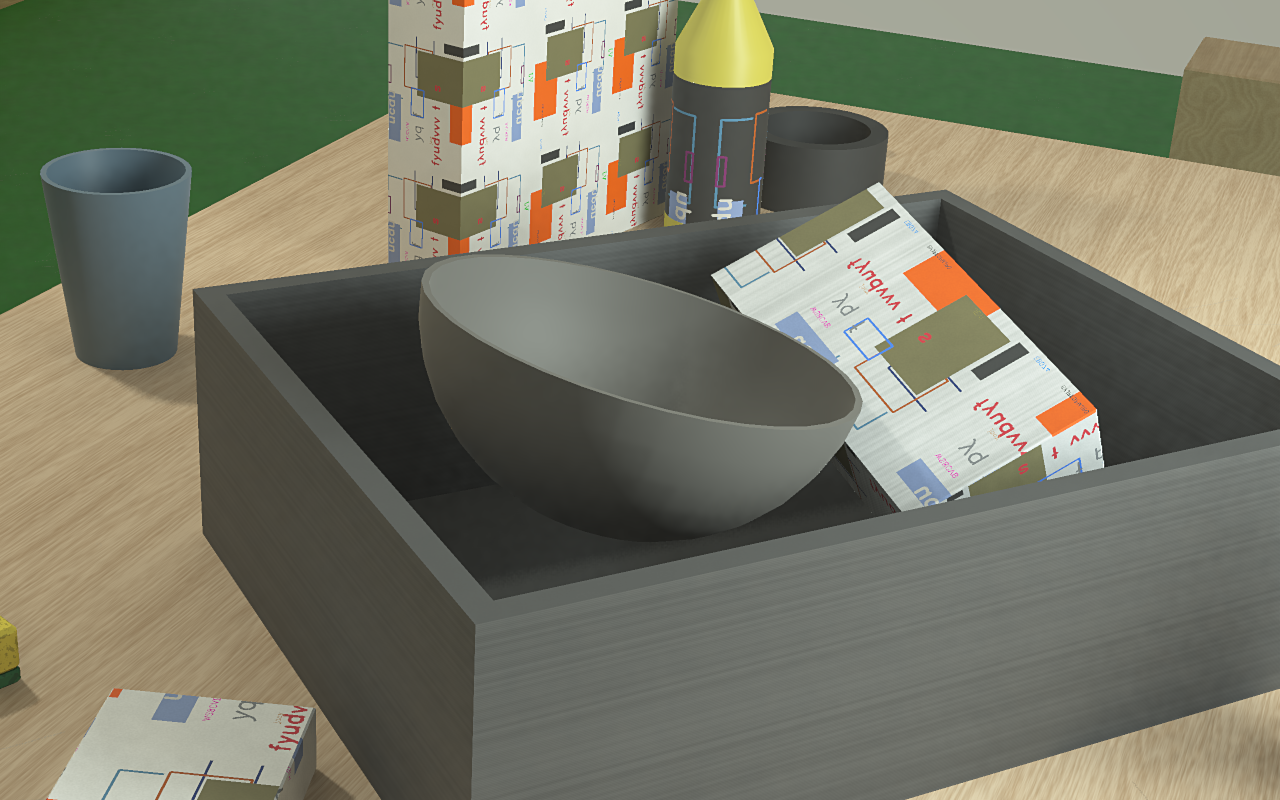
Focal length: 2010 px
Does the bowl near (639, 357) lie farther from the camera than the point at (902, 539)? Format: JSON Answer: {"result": true}
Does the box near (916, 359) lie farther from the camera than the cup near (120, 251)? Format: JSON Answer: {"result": false}
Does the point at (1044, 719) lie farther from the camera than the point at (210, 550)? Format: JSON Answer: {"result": false}
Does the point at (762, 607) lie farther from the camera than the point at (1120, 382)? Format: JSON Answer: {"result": false}
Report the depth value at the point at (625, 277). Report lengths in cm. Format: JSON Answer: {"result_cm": 88.4}
